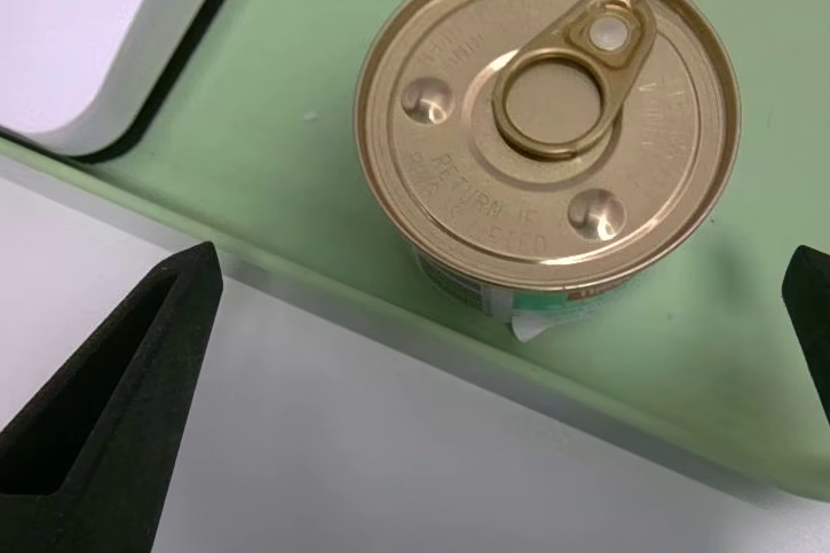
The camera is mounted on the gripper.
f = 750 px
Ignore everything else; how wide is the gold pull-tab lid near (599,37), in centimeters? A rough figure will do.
~2 cm.
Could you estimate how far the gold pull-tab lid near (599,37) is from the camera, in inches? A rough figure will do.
~5 in.
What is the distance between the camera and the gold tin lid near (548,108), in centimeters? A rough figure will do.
~12 cm.
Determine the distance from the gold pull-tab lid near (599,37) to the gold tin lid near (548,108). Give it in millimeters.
~15 mm.
